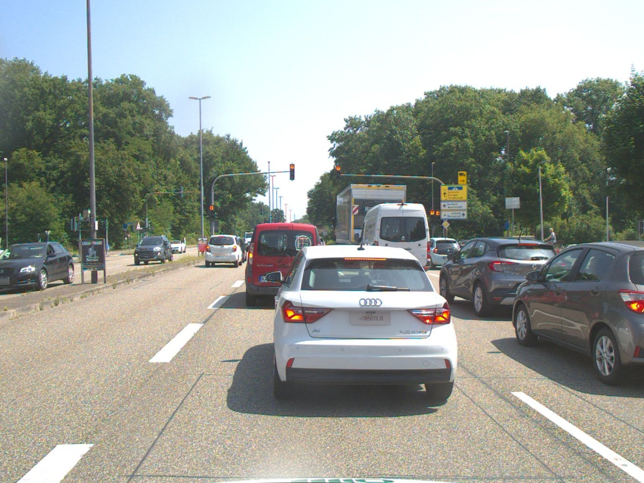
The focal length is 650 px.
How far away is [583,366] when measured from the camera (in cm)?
798

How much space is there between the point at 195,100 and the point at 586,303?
127 ft

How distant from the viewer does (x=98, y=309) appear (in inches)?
515

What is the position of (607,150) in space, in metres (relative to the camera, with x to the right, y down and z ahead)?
(11.22, -3.40, 25.80)

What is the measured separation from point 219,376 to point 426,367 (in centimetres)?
248

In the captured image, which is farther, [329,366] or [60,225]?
[60,225]

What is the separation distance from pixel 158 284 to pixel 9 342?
11.0m

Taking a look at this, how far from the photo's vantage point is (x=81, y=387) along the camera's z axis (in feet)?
21.1

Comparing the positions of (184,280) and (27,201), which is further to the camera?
(27,201)

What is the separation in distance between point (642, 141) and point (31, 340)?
78.3ft

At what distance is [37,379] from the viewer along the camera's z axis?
6758 millimetres

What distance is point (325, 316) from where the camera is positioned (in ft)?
19.0

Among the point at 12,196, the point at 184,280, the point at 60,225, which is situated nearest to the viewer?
the point at 184,280

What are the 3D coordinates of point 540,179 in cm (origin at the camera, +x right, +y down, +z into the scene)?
(1448, -393, 4344)

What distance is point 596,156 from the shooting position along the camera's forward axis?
89.5 ft

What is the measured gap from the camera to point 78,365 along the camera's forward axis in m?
7.56

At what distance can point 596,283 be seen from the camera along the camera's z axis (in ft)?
25.0

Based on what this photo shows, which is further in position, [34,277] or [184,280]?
[184,280]

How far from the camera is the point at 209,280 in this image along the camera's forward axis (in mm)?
22320

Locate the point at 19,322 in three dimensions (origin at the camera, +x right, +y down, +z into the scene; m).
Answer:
(-5.19, 1.32, 11.04)

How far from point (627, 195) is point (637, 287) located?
21.5 m

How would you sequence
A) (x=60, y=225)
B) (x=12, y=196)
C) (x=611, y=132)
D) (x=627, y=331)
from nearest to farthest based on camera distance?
1. (x=627, y=331)
2. (x=611, y=132)
3. (x=12, y=196)
4. (x=60, y=225)

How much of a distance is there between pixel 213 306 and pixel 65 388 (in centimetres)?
744
